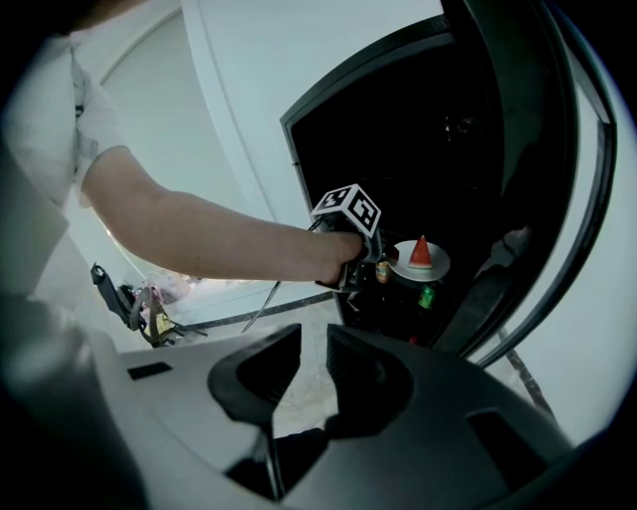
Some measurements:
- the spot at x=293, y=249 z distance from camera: 0.17 m
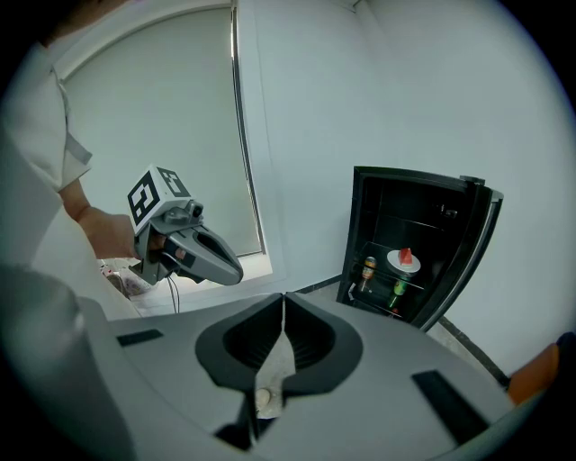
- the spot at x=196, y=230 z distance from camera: 0.17 m
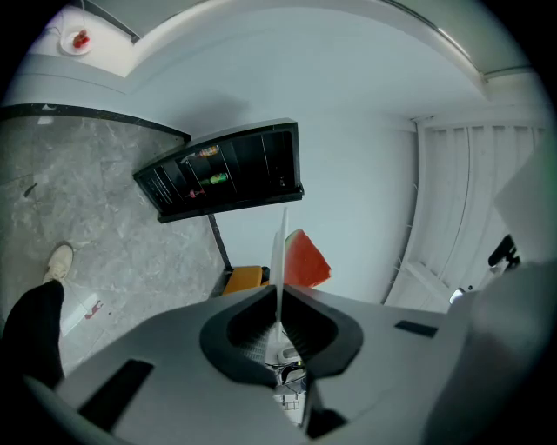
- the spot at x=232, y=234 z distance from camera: 1.58 m
